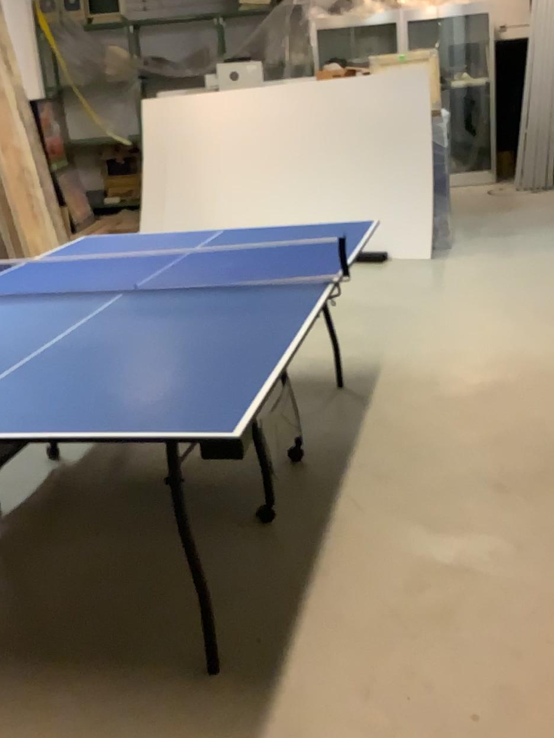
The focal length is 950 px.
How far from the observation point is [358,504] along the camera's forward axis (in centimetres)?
329

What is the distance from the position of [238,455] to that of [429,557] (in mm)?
925

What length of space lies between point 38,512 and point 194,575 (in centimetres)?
117

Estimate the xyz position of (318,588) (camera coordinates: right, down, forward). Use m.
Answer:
(0.12, 0.64, 2.79)

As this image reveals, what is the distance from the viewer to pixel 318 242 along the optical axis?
3398 millimetres

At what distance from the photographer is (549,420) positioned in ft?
12.8

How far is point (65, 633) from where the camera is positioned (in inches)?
105

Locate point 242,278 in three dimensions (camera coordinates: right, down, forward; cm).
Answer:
(-12, -31, 322)

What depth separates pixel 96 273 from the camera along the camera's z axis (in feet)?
11.1

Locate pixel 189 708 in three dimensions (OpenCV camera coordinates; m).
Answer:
(-0.21, 0.82, 2.33)

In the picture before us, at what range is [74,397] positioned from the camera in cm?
226

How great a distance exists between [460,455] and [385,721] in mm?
1555

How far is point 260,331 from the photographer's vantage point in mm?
2641

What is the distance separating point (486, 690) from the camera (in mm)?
2308

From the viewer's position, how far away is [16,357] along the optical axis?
263cm
